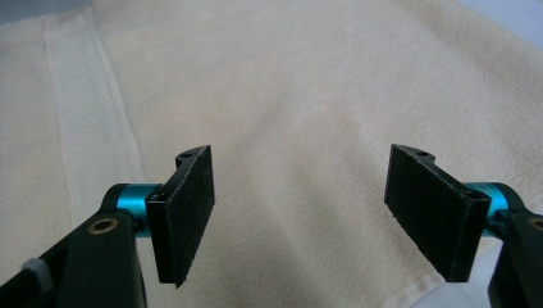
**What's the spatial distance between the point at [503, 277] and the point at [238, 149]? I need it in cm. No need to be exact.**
It's about 14 centimetres.

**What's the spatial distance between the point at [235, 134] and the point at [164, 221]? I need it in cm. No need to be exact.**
It's about 12 centimetres.

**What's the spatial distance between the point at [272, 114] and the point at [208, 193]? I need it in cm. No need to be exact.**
It's about 11 centimetres.

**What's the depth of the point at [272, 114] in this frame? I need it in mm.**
196 millimetres.

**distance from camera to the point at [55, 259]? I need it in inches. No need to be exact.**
I'd estimate 2 inches.

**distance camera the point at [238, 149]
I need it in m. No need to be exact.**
Looks like 0.18 metres.

